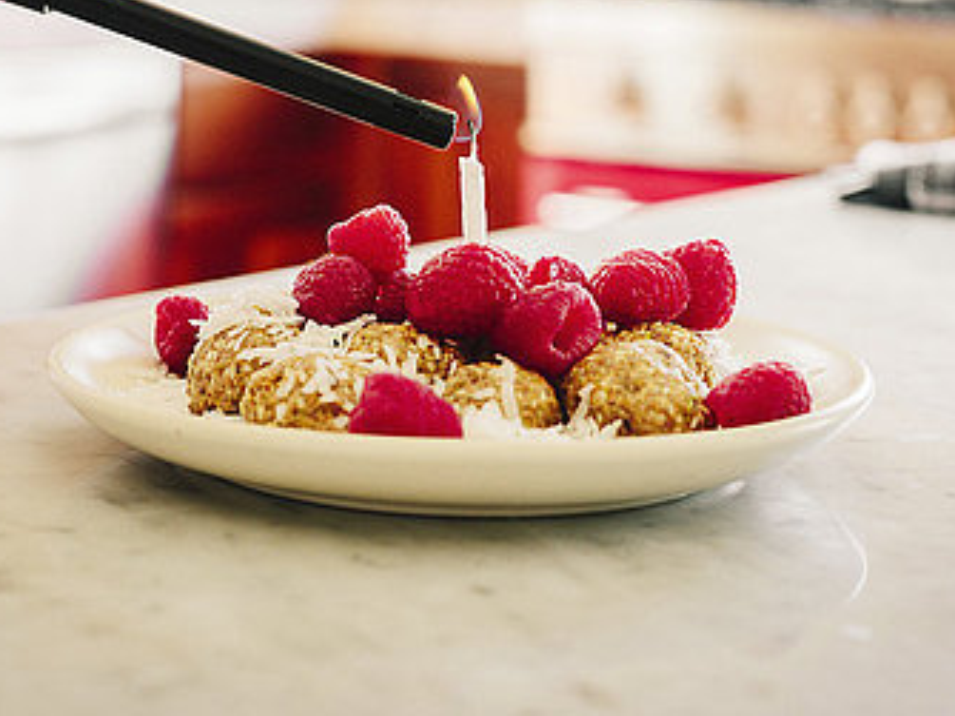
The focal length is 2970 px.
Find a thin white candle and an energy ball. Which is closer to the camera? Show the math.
Thin white candle: pixel (471, 175), depth ≈ 79.7 cm
Energy ball: pixel (637, 389), depth ≈ 72.2 cm
Depths: 72.2 < 79.7
Closer: energy ball
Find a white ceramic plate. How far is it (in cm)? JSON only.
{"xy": [448, 466], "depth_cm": 68.4}
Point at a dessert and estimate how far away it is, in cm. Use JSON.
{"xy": [480, 343], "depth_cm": 75.8}
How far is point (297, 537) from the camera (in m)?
0.71
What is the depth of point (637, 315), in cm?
77.5
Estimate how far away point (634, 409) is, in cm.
71.7
